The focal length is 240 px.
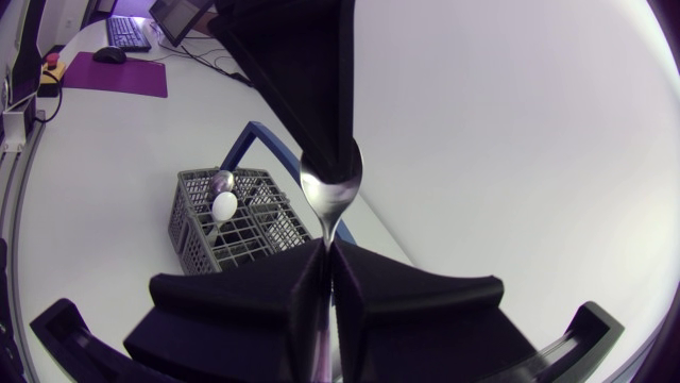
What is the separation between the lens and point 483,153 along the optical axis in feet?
1.859

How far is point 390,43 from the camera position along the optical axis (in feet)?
2.413

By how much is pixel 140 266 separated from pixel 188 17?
0.838m

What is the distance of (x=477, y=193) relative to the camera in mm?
579

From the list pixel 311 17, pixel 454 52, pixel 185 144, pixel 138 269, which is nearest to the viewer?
pixel 311 17

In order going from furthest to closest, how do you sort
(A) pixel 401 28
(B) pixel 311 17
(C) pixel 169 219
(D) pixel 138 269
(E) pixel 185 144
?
1. (A) pixel 401 28
2. (E) pixel 185 144
3. (C) pixel 169 219
4. (D) pixel 138 269
5. (B) pixel 311 17

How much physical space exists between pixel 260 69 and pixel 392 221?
2.383 ft

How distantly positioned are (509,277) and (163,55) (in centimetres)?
135.5

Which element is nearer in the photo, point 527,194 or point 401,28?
point 527,194

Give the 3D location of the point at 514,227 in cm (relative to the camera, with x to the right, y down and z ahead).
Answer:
(49.9, 12.9, 50.5)

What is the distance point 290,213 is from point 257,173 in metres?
0.078

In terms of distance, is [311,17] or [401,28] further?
[401,28]

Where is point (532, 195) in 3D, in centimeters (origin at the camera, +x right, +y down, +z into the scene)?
(53.9, 4.2, 47.5)

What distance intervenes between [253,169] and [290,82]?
28.9cm

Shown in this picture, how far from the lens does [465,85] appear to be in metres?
0.589

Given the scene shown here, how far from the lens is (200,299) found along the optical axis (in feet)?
0.119

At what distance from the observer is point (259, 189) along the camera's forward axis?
12.85 inches

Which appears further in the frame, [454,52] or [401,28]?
[401,28]

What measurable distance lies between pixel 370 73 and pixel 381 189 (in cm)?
40.6

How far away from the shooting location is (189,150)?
453 mm

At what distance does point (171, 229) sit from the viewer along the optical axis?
0.963ft

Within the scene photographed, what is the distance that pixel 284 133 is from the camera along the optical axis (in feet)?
2.585

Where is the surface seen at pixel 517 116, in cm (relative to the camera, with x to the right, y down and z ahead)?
(51.3, -17.2, 49.7)
